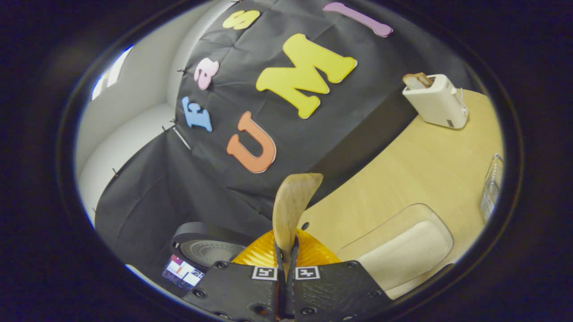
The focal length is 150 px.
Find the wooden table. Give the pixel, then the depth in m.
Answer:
(403,170), 0.384 m

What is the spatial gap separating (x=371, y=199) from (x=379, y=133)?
31.5cm

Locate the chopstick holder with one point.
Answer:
(491,187)

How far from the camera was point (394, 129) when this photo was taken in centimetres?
47.1

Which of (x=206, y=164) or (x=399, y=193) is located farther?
(x=206, y=164)

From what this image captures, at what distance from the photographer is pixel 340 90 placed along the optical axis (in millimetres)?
444

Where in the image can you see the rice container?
(403, 247)

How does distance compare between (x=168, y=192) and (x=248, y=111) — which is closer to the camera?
(x=248, y=111)

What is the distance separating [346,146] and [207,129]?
83.0 cm

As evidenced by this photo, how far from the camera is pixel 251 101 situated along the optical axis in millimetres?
616

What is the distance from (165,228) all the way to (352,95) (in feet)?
4.470

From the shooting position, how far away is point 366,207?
447mm

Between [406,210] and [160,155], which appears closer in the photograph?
[406,210]

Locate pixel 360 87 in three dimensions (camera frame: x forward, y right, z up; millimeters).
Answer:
(407, 282, 368)

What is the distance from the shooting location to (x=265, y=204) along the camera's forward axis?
102.0 centimetres

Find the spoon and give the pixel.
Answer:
(291, 210)

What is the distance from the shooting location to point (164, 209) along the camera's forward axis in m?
0.745

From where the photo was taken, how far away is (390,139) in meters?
0.507

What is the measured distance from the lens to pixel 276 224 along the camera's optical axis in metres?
0.105

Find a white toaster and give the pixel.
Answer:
(436, 100)

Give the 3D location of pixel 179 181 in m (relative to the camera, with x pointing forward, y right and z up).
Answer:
(0.870, -0.765, -0.059)

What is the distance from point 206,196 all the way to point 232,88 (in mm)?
790
